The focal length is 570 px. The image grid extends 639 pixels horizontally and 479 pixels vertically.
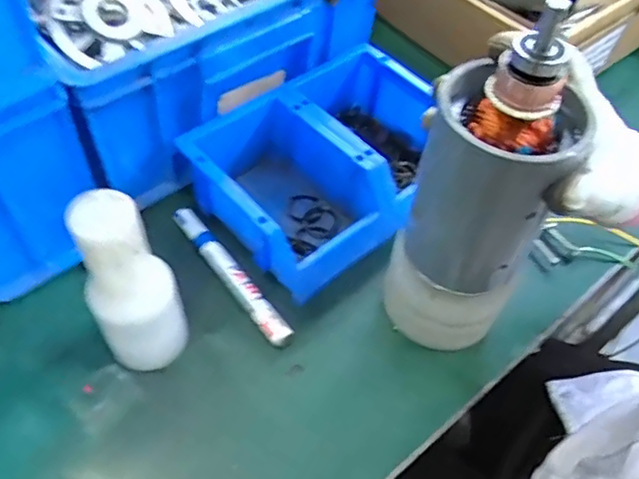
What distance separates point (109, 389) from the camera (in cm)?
40.0

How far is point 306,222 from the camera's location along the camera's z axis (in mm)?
494

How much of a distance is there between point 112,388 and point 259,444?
4.31 inches

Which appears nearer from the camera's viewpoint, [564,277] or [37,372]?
[37,372]

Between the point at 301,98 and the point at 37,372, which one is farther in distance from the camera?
the point at 301,98

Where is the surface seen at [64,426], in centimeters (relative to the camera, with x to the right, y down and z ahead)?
(-17.2, 12.6, 38.7)

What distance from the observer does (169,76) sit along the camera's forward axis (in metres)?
0.406

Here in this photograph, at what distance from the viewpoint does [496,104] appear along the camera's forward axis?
0.284 m

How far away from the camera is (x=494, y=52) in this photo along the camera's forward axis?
308 mm

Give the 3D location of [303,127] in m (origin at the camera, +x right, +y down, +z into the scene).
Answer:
(-0.013, -0.092, 0.471)

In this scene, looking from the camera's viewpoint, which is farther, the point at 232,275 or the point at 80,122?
the point at 232,275

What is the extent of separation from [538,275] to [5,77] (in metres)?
0.410

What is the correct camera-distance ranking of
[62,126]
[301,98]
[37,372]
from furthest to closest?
[301,98] → [37,372] → [62,126]

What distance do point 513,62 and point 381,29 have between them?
17.44 inches

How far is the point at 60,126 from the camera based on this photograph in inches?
14.18

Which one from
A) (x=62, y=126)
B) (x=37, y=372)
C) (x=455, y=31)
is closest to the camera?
(x=62, y=126)

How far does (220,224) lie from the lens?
474 millimetres

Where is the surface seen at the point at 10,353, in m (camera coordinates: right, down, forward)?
(-0.216, 0.080, 0.402)

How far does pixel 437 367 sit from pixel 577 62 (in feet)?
0.759

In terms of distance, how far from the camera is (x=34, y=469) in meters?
0.374

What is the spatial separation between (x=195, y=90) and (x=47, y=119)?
11.7 cm

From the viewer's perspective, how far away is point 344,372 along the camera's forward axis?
421 millimetres

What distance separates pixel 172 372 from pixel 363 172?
0.203 meters
